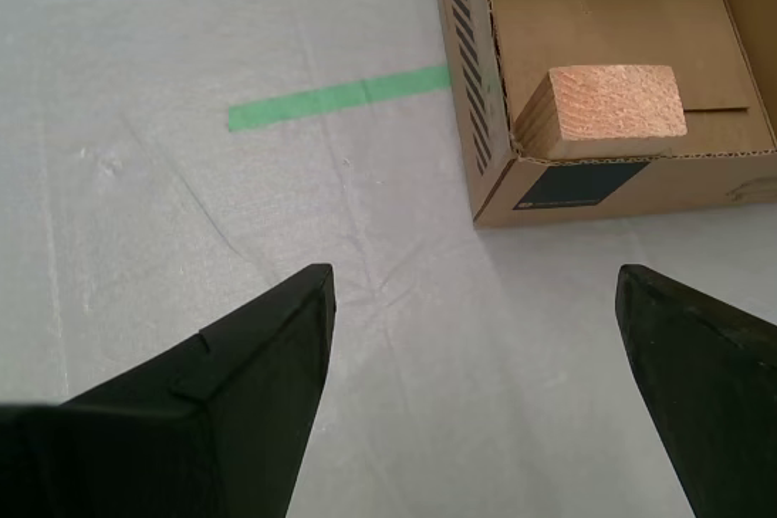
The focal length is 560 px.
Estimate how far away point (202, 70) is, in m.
0.323
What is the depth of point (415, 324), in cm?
28.7
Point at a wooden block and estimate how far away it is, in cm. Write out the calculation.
Pixel: (620, 109)
Edge pixels: (601, 65), (601, 156)
Span in the image = 156 − 65 = 91 px
True span ≈ 4.0 cm
Distance = focal length × true span / span in the image = 560 × 4.0 / 91 = 24.6 cm
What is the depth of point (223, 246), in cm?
29.1
